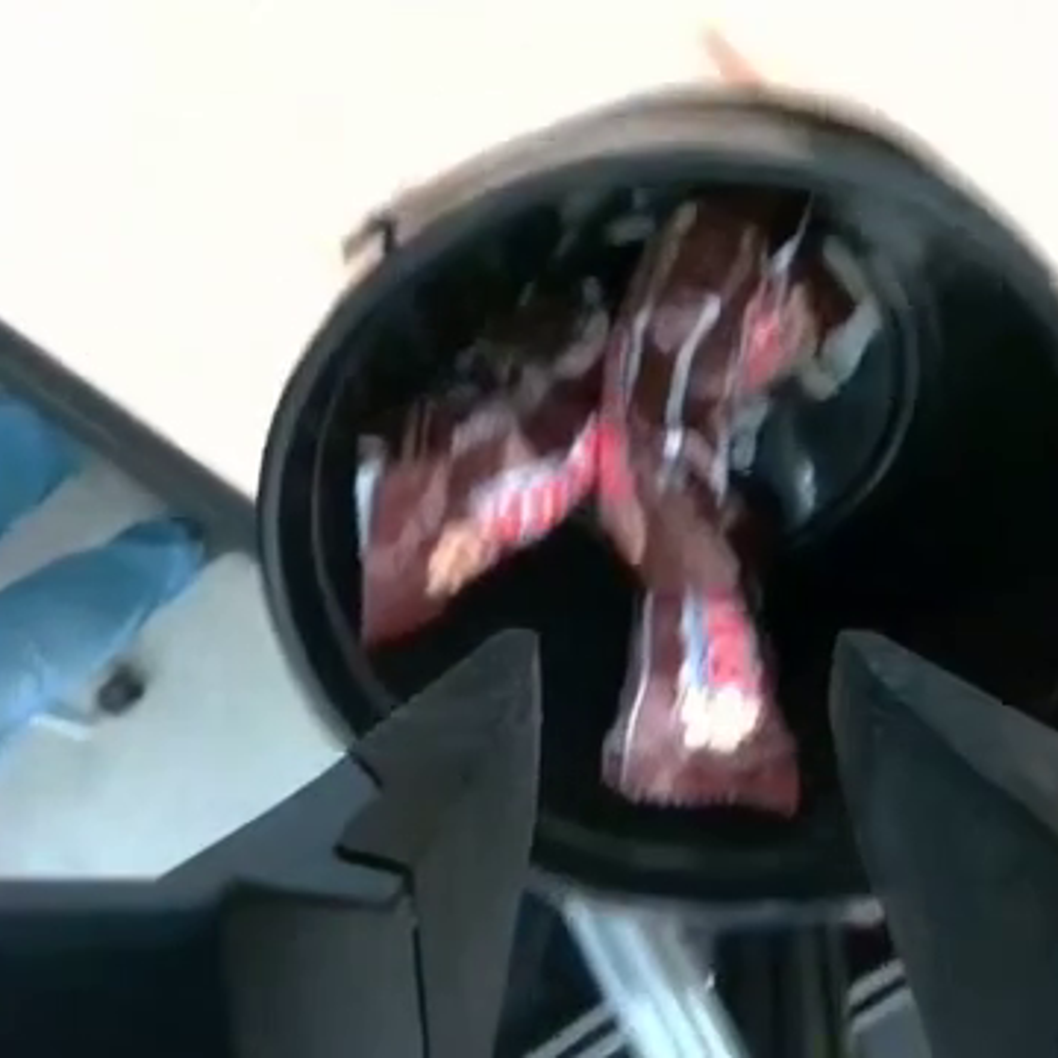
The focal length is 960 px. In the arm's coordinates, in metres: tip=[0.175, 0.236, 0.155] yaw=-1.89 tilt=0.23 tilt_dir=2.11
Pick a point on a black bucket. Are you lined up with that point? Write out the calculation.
Black bucket: pixel (700, 486)
Spot straight below the gripper: (751, 335)
Offset right in the picture ≈ -0.009 m
Offset up in the picture ≈ -0.028 m
Picture right, in the arm's axes = (cos(yaw), sin(yaw)) = (cos(-1.89), sin(-1.89)) = (-0.314, -0.949)
Picture up, in the arm's axes = (-sin(yaw), cos(yaw)) = (0.949, -0.314)
Move = offset right × picture right + offset up × picture up = -0.009 × (-0.314, -0.949) + (-0.028) × (0.949, -0.314) = (-0.024, 0.017) m
Target = tip + move = (0.175, 0.236) + (-0.024, 0.017) = (0.151, 0.253) m
Distance to move = √((-0.024)² + 0.017²) = 0.029 m
Lined up (within 0.02 m)? 0.029 ≥ 0.02, so no
